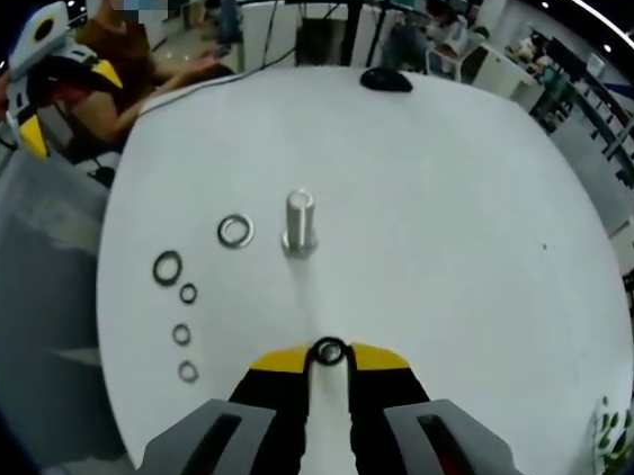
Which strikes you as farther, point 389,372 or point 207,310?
point 207,310

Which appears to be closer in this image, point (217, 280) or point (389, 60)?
point (217, 280)

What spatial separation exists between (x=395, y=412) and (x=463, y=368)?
0.586ft

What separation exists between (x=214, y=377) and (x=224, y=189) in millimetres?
184

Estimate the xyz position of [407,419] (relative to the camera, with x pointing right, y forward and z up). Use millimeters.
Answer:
(25, 48, -50)

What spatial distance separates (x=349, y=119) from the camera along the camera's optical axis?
1.029 ft

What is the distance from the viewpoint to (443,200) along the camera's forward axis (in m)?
0.258

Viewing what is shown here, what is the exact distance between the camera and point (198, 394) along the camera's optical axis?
14.5 cm

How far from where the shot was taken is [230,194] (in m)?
0.236

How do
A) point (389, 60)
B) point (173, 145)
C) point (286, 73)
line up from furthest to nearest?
1. point (389, 60)
2. point (286, 73)
3. point (173, 145)

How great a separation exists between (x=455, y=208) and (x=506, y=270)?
0.102 m

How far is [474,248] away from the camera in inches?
9.13

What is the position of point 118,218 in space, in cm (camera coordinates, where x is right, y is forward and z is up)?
(-23.5, 21.1, 2.3)

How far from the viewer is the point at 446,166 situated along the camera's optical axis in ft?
0.954

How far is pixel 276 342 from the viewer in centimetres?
17.4

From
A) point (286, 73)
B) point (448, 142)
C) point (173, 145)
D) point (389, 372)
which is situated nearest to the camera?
point (389, 372)

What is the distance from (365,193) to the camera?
0.821 ft

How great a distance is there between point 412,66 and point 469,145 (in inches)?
67.65

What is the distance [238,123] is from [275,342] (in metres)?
0.281

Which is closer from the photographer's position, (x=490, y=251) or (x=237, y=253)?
(x=237, y=253)

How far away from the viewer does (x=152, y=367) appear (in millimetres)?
149

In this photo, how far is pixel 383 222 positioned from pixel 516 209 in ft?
0.804

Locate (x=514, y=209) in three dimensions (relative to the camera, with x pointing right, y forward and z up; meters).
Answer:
(0.301, 0.272, 0.044)
